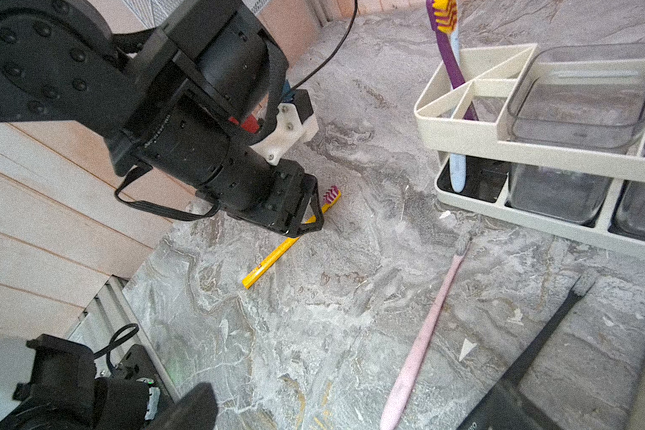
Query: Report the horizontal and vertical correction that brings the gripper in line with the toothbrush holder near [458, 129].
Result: 8.0 centimetres right, 5.9 centimetres up
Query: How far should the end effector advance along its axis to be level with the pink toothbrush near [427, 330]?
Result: ~13.9 centimetres
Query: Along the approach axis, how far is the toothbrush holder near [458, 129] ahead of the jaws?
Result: ~17.5 centimetres
